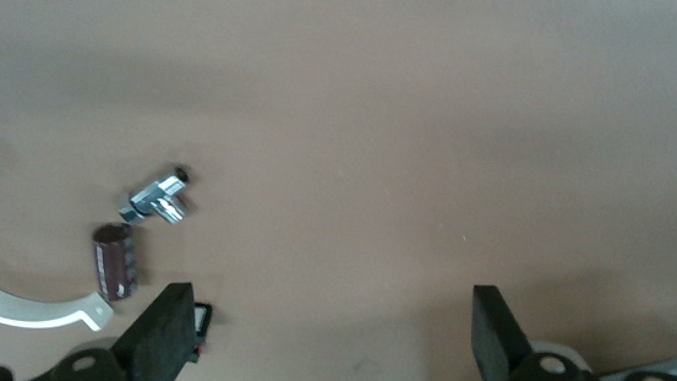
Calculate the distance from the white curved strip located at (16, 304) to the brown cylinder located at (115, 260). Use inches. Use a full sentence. The straight-line distance between the white curved strip located at (16, 304) and the brown cylinder located at (115, 260) is 5.0 inches.
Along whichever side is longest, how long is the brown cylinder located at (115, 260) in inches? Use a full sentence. The overall length of the brown cylinder located at (115, 260) works out to 2.6 inches.
